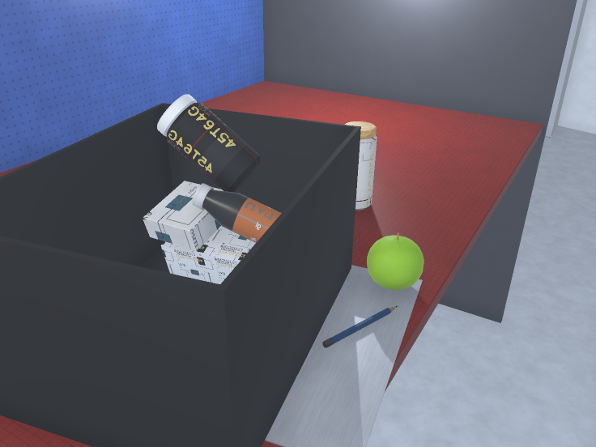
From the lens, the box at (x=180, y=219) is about 66 centimeters away.
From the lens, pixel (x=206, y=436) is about 46 centimeters away.
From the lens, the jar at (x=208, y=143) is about 65 centimeters away.
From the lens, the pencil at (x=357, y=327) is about 68 centimeters away.
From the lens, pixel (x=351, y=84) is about 172 centimeters away.
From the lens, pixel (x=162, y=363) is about 44 centimeters away.
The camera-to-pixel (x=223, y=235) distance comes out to 69 centimeters.
